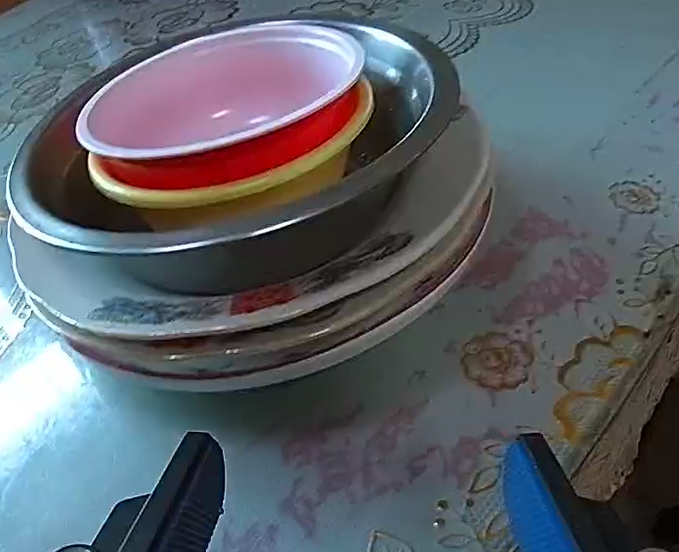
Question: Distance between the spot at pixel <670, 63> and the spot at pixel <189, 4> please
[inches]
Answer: 18.6 inches

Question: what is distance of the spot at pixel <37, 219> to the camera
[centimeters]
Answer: 18.2 centimeters

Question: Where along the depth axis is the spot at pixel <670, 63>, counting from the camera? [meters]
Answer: 0.365 meters

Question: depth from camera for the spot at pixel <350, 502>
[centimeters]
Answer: 18.2 centimeters

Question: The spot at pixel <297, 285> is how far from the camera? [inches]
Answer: 7.2 inches

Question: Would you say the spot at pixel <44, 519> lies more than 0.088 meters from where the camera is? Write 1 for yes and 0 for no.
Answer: 1

